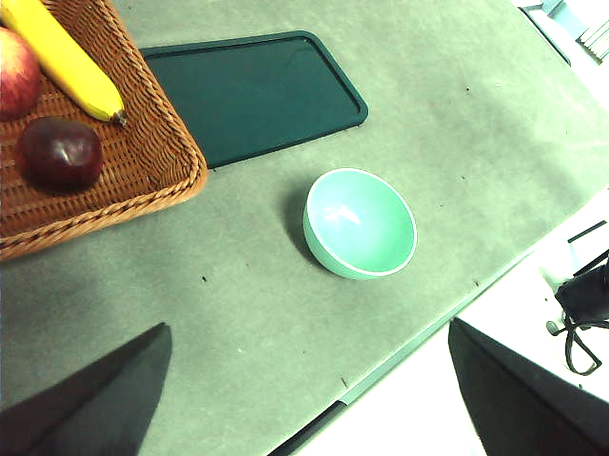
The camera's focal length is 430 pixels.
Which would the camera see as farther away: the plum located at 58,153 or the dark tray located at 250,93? The dark tray.
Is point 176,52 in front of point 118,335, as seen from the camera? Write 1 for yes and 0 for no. 0
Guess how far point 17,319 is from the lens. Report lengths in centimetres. 32.2 centimetres.
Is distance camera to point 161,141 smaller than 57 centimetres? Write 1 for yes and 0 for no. 1
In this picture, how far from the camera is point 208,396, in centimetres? 34.9 centimetres.
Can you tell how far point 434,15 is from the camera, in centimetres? 79.0 centimetres.
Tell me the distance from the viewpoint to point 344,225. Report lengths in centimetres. 48.4 centimetres.
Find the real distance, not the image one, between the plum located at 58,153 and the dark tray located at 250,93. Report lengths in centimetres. 25.2 centimetres.
